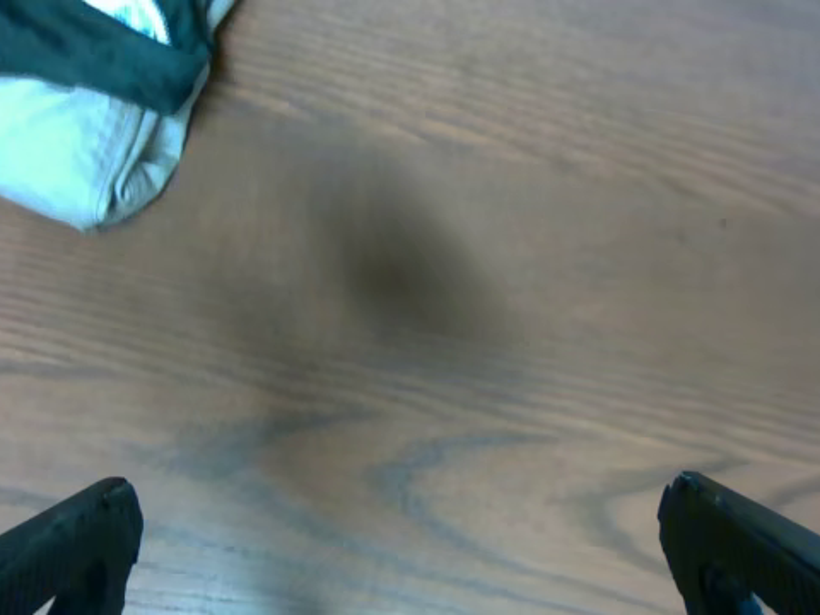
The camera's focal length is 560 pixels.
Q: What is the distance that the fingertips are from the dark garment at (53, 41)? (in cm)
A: That's about 29.3 centimetres.
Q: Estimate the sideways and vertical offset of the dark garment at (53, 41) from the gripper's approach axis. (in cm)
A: It's 17.1 centimetres left and 7.1 centimetres up in the gripper's frame.
